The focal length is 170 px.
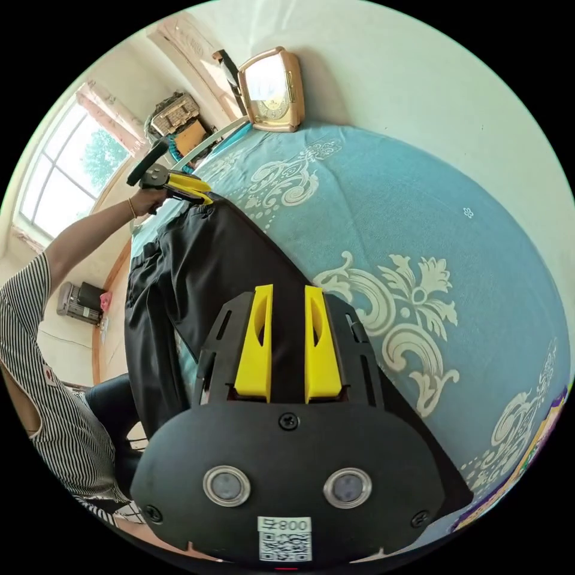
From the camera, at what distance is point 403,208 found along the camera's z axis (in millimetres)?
265

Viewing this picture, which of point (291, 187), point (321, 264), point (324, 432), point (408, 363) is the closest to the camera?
point (324, 432)

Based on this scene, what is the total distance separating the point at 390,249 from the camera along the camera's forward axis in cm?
25.4

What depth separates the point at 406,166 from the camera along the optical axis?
0.947ft

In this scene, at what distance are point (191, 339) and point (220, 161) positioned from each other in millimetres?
853

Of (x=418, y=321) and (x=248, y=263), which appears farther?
(x=248, y=263)

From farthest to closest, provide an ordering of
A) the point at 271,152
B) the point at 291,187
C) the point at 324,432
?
the point at 271,152
the point at 291,187
the point at 324,432

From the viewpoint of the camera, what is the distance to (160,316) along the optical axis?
361 mm

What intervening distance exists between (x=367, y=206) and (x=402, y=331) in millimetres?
246

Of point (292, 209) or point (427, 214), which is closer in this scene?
point (427, 214)

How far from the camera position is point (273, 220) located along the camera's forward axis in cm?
37.0

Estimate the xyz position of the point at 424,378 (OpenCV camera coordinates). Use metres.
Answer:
(0.198, 0.125, 0.177)

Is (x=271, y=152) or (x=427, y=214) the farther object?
(x=271, y=152)

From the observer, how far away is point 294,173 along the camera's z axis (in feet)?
1.348

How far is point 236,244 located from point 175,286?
0.656 ft

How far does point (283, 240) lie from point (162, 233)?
504 mm

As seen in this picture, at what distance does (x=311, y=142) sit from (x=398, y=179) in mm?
355

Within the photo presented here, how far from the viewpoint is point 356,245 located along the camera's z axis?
279 millimetres

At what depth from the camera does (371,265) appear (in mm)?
259

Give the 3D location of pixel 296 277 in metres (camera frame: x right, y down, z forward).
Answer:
(0.013, -0.025, 0.293)

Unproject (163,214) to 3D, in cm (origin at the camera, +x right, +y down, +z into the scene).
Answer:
(-65.0, -39.8, 66.7)

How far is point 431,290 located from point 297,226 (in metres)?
0.280

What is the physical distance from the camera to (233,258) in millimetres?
362
